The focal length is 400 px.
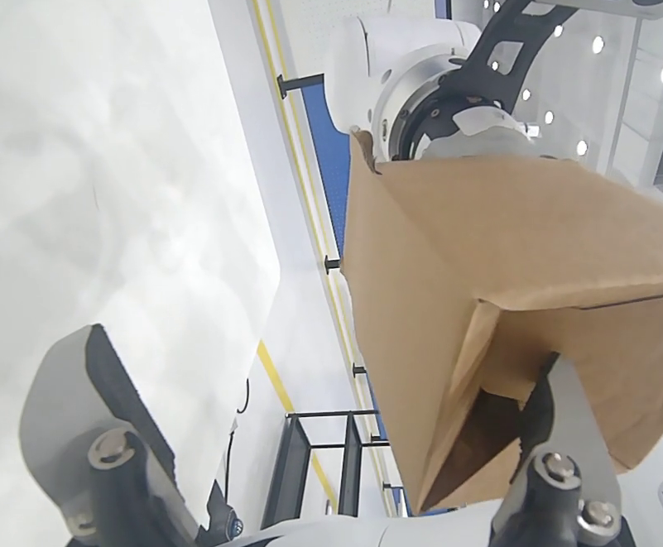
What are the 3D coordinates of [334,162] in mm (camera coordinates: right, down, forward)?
(27, -829, 3157)

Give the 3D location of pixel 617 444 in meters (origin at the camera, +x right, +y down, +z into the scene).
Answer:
(0.100, 0.059, 0.125)

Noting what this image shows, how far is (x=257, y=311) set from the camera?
0.597m

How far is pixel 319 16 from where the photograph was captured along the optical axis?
2589 millimetres

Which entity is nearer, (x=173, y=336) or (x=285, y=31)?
(x=173, y=336)

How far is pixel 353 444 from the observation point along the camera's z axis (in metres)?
2.123

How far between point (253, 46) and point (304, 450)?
7.958 ft

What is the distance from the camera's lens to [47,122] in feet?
0.876

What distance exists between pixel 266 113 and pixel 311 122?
0.470 metres

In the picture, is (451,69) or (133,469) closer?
(133,469)

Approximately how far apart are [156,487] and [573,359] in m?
0.110

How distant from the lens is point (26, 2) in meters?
0.259

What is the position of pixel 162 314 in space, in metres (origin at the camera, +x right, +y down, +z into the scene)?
(-0.155, 0.037, 0.366)

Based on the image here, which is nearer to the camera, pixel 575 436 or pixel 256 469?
pixel 575 436

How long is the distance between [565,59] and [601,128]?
120.8cm

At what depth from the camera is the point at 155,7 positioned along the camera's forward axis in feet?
1.345

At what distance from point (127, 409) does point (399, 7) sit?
2880 mm

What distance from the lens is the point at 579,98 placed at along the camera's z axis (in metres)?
5.281

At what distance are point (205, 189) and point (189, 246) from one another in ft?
0.271

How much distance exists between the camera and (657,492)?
307 millimetres

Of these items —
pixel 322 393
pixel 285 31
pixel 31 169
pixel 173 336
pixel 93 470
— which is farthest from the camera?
pixel 322 393

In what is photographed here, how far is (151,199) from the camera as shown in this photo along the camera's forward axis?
0.370m

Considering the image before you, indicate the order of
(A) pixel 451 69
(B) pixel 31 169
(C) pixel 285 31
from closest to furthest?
(A) pixel 451 69 → (B) pixel 31 169 → (C) pixel 285 31
